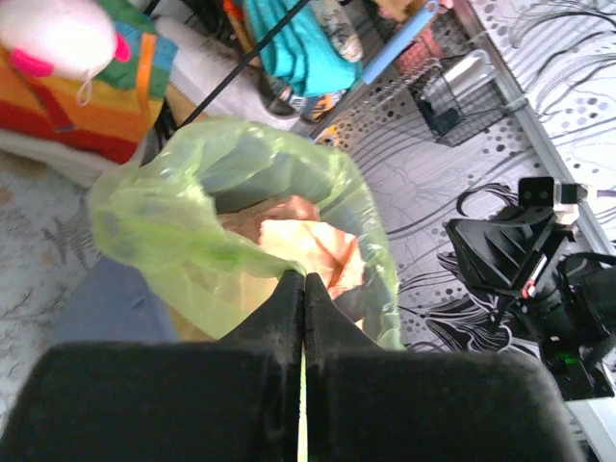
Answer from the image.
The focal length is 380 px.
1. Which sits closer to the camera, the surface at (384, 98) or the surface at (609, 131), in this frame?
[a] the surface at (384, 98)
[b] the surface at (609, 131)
[b]
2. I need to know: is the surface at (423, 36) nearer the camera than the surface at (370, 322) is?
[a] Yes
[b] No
[b]
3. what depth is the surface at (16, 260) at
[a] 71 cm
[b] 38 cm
[b]
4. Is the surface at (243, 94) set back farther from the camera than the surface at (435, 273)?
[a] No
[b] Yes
[a]
